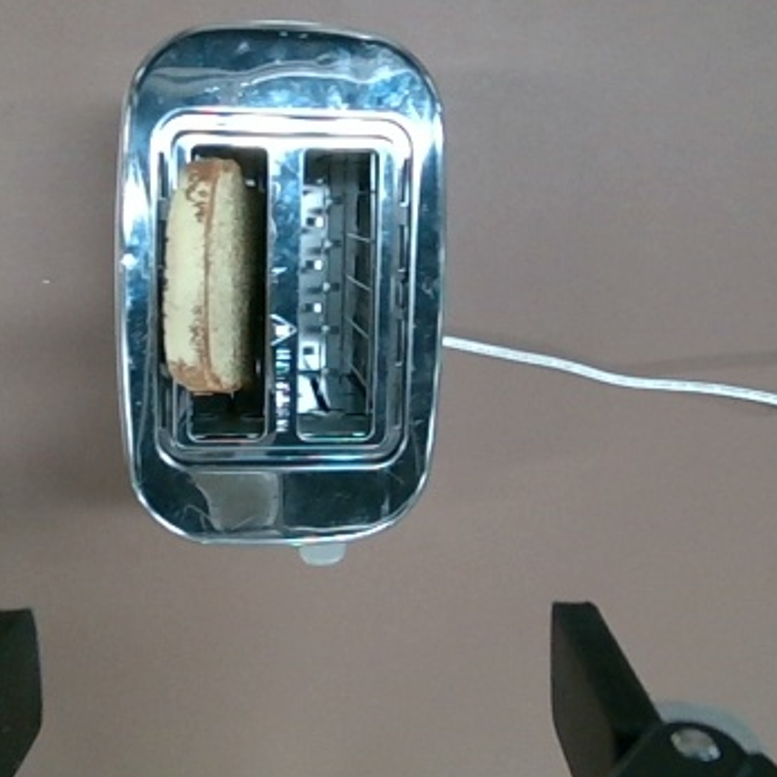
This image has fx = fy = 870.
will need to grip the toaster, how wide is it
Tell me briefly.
I'd estimate 15.5 centimetres.
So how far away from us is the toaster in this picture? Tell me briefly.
Somewhere near 39.9 centimetres.
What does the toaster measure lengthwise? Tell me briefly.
About 24.7 centimetres, I think.
